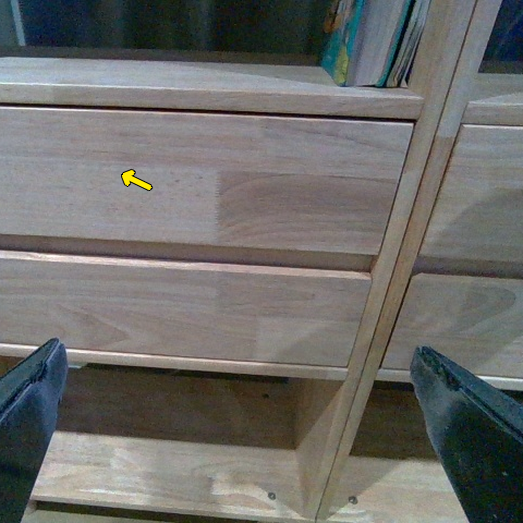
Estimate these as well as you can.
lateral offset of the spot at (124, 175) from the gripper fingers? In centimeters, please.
left by 7.7

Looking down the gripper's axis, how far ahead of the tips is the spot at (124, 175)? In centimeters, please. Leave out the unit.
31.4

